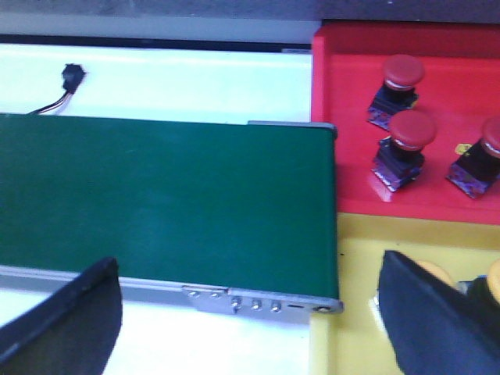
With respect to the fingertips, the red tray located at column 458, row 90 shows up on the right side of the frame.
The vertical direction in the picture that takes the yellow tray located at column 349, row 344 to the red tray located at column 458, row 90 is up.
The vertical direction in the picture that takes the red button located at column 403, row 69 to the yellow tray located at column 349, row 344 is down.
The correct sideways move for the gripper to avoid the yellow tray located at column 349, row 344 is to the left.
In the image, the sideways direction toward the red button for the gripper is right.
